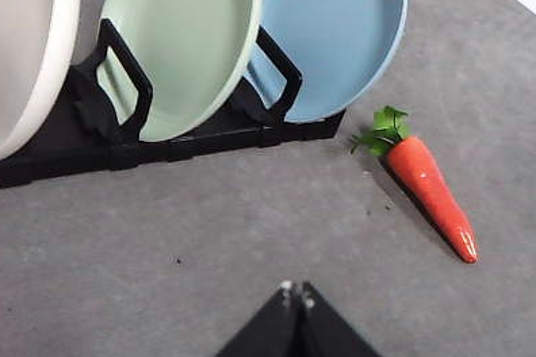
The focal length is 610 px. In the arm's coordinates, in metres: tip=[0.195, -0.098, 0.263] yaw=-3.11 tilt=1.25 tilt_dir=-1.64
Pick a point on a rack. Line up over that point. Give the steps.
Rack: pixel (58, 133)
Going straight down, the gripper lands: below the picture
Gap right in the picture ≈ -0.135 m
Gap up in the picture ≈ 0.339 m
Picture right, in the arm's axes = (cos(yaw), sin(yaw)) = (cos(-3.11), sin(-3.11)) = (-1.000, -0.032)
Picture up, in the arm's axes = (-sin(yaw), cos(yaw)) = (0.032, -1.000)
Move = gap right × picture right + gap up × picture up = -0.135 × (-1.000, -0.032) + 0.339 × (0.032, -1.000) = (0.146, -0.335) m
Target = tip + move = (0.195, -0.098) + (0.146, -0.335) = (0.341, -0.433) m
Length of the move = √(0.146² + (-0.335)²) = 0.365 m
Lined up already (within 0.02 m)? 0.365 ≥ 0.02, so no
